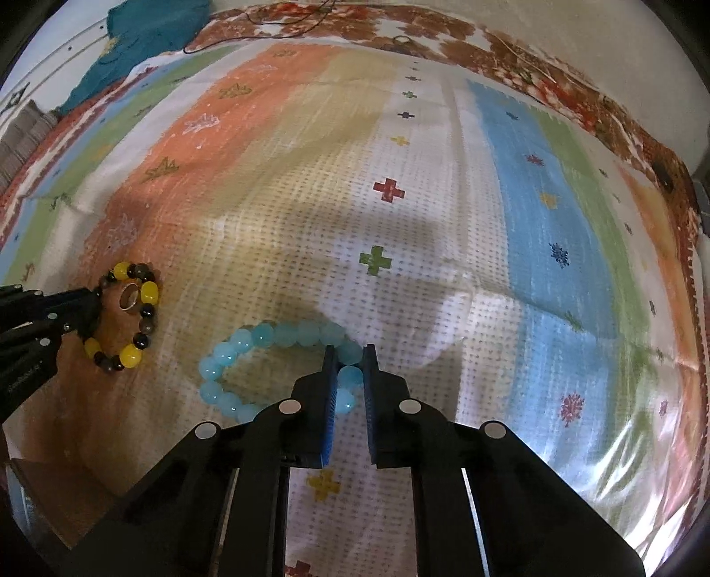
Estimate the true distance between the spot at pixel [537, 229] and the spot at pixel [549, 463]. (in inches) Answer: roughly 6.4 inches
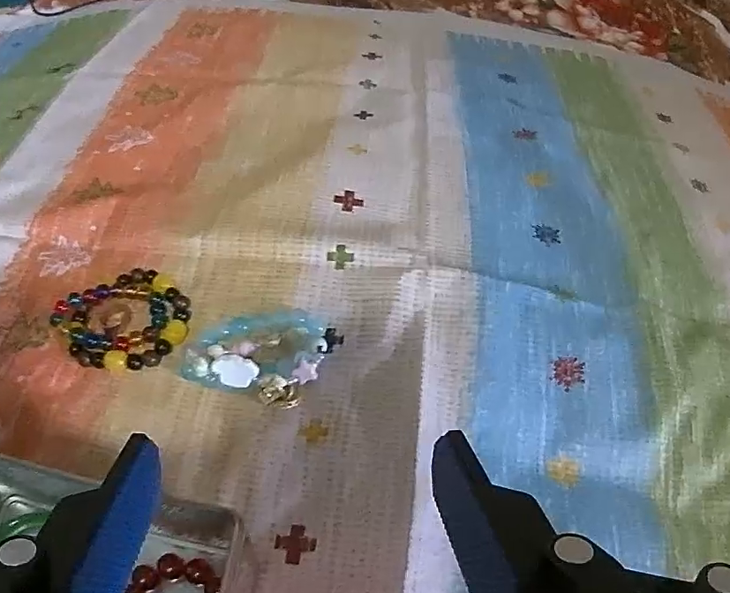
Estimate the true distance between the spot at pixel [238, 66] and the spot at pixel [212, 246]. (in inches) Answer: roughly 9.6 inches
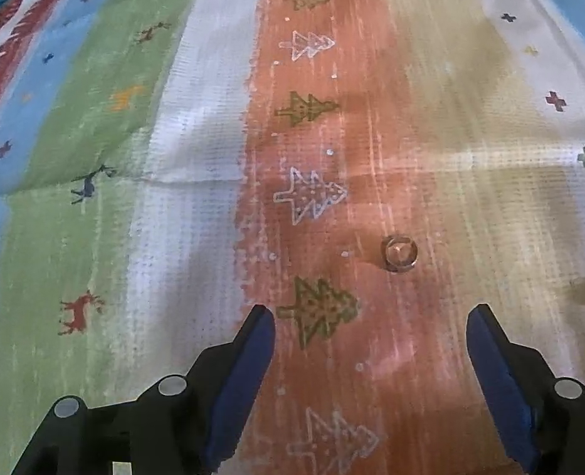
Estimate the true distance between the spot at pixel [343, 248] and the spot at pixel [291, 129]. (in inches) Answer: roughly 3.4 inches
